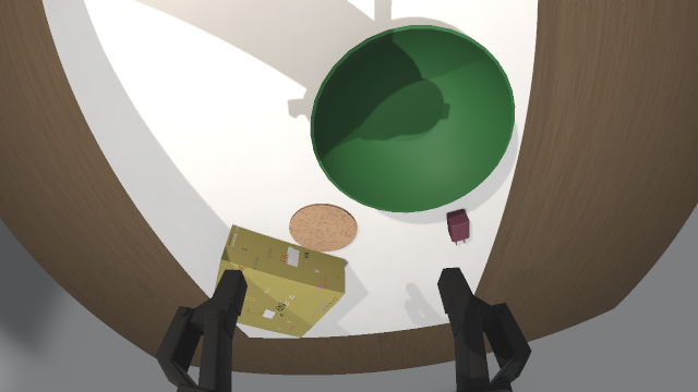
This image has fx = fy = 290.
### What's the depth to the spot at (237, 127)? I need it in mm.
301

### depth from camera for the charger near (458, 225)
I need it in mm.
373

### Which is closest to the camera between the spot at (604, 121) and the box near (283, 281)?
box near (283, 281)

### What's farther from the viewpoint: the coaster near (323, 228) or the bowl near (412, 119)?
coaster

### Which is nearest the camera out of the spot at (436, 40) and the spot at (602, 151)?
spot at (436, 40)

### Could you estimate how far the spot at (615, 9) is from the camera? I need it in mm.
784

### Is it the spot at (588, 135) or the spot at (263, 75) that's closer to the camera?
spot at (263, 75)

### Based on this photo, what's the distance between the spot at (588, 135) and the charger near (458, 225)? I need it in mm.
1630

